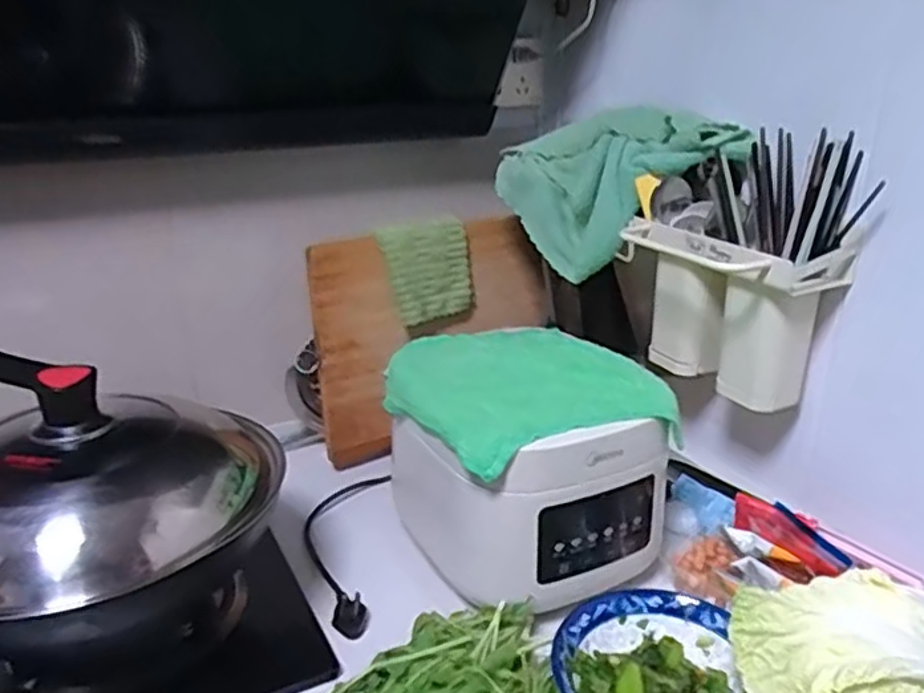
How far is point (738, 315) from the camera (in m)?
0.735
